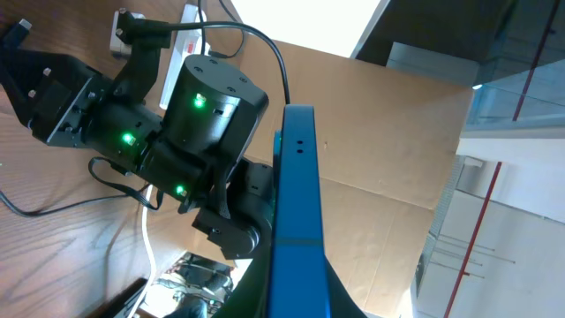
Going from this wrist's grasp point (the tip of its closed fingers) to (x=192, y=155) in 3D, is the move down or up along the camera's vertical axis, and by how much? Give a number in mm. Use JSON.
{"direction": "up", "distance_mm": 37}

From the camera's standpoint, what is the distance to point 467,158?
3.33 m

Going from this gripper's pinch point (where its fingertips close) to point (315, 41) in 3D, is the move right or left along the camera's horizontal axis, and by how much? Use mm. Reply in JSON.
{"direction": "right", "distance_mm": 97}

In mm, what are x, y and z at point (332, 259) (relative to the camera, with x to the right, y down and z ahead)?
(166, 349, 1001)

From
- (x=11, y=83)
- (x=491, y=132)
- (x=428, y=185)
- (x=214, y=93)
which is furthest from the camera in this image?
(x=491, y=132)

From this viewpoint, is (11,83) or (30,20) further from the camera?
(30,20)

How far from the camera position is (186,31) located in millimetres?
538

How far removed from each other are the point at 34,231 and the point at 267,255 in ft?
1.35

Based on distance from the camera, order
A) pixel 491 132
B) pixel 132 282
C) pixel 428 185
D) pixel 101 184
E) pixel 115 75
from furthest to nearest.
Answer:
pixel 491 132 > pixel 428 185 > pixel 132 282 > pixel 101 184 > pixel 115 75

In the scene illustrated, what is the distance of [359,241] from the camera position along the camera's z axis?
98.6cm

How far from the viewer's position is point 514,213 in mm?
2963

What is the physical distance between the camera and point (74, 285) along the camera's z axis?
458mm

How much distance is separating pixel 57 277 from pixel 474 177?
3.72 meters

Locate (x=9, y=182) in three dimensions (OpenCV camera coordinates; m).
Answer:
(-0.293, 0.025, 0.302)

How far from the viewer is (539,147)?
1.47 m

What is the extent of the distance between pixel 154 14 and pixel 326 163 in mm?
675

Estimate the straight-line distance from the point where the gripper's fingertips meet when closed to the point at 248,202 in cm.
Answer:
14.6

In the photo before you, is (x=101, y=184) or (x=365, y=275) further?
(x=365, y=275)

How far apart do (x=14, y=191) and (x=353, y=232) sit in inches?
34.94

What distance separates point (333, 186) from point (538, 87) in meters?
2.08

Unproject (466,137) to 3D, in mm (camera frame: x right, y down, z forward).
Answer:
(1242, -150, 1944)

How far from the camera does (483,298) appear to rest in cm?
306.9

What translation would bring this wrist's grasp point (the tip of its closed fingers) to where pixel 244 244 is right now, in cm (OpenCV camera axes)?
(-3.1, 3.2, 12.7)

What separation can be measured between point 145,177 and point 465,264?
3694mm

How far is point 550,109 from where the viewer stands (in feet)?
6.32

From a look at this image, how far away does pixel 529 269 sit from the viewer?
297.6 cm

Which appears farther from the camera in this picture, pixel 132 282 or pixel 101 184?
pixel 132 282
